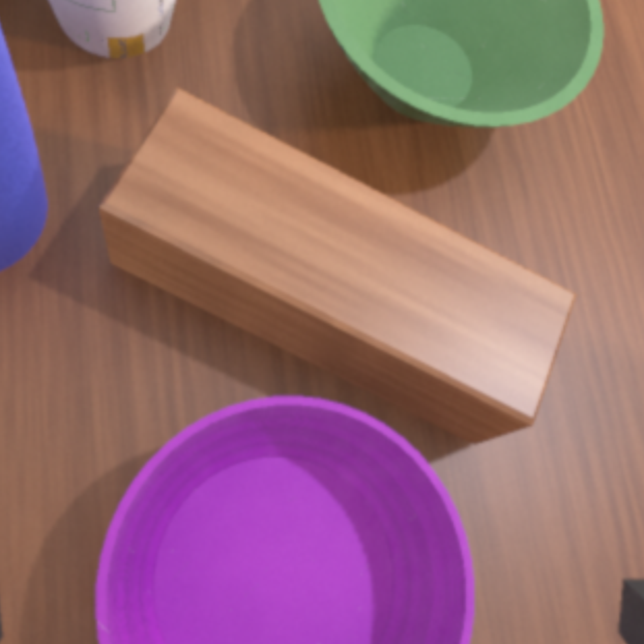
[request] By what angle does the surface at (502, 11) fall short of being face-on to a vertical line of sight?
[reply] about 52 deg
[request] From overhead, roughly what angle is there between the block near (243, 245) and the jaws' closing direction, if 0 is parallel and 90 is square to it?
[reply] about 25 deg
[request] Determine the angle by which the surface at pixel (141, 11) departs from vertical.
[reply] about 9 deg
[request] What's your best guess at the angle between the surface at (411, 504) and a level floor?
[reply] about 71 deg
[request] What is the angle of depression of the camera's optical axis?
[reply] about 67 deg
